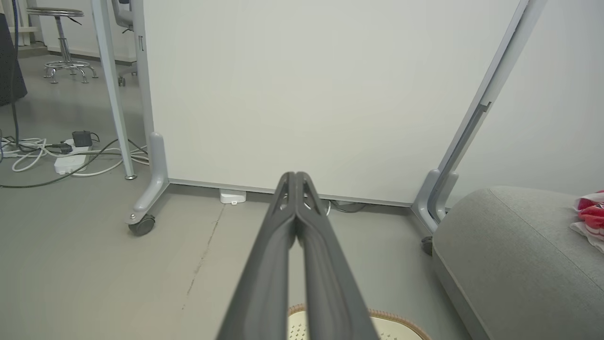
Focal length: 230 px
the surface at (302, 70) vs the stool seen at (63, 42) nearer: surface at (302, 70)
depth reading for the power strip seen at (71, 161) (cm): 86.1
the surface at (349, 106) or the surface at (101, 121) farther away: surface at (101, 121)
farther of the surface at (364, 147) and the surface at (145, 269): surface at (364, 147)
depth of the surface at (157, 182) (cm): 75.0
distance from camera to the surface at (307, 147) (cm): 76.1
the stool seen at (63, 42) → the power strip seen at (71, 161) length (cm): 177.1
